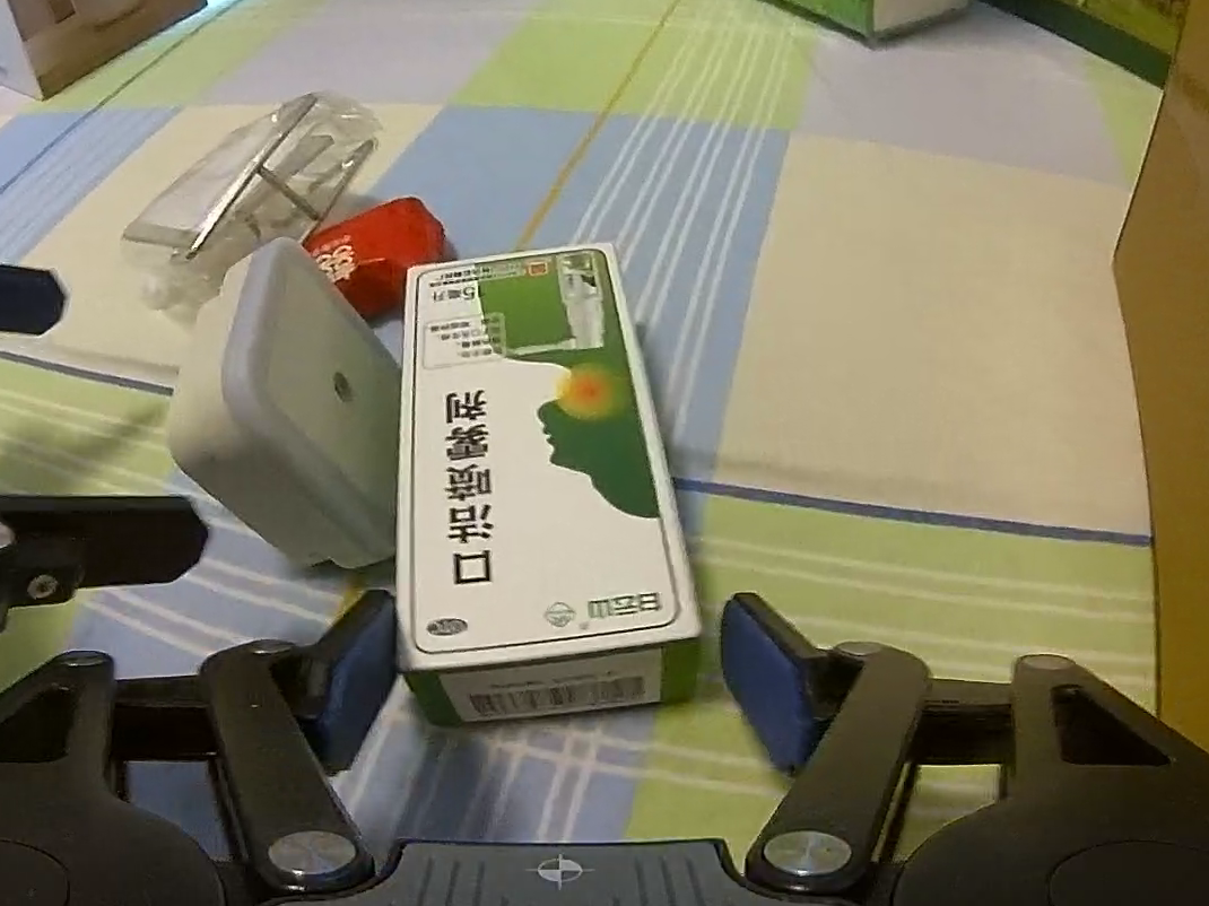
how far between the green-and-white carton at pixel x=545, y=575 and the white charger at pixel x=280, y=423
Use meters. Tell me briefly. Answer: ~0.060 m
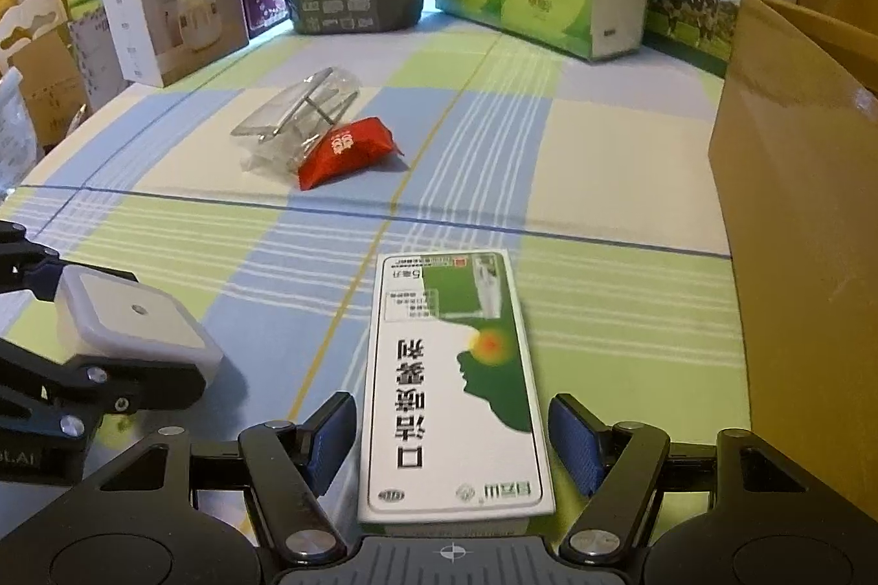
how far between the red sachet at pixel x=350, y=147 and the brown cardboard box at pixel x=847, y=228
Use meters. Tell me briefly. Answer: ~0.261 m
